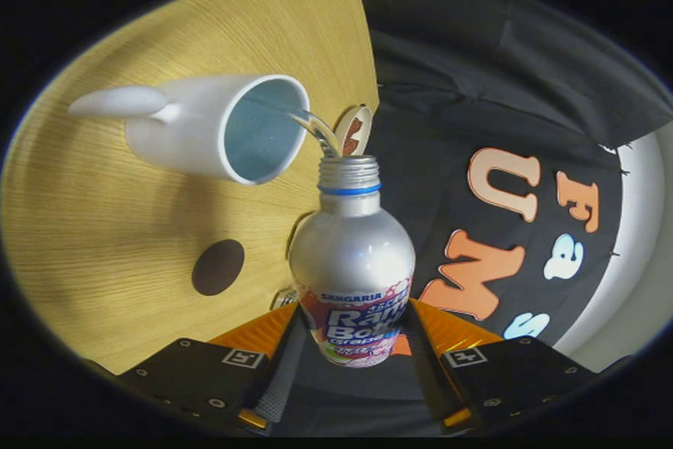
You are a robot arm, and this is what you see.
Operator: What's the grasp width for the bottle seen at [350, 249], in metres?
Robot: Close to 0.061 m.
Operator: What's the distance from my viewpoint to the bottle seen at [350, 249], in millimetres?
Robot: Its depth is about 102 mm.
